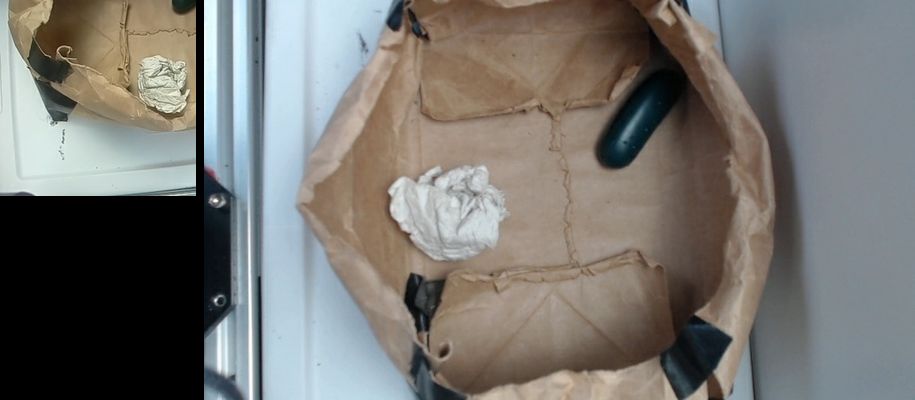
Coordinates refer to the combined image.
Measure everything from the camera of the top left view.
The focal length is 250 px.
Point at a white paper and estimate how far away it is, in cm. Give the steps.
Position in the image: (164, 84)
Edges: (137, 80), (183, 87)
Size in pixels = √((183 - 137)² + (87 - 80)²) = 47 px
Actual size ≈ 5.0 cm
Depth = focal length × actual size / size in pixels = 250 × 5.0 / 47 = 26.6 cm
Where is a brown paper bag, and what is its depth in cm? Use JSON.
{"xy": [28, 4], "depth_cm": 20.3}
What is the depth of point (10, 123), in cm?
29.8
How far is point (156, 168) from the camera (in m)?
0.29
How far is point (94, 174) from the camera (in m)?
0.29
